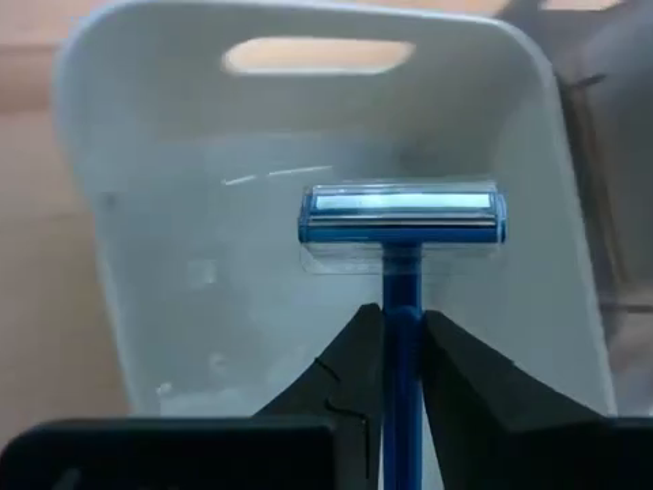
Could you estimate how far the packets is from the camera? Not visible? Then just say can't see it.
can't see it

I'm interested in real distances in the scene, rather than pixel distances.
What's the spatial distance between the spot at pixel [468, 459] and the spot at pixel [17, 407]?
About 5 inches

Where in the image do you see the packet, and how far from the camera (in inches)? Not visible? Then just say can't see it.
can't see it

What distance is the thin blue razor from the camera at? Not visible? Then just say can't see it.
About 3 inches

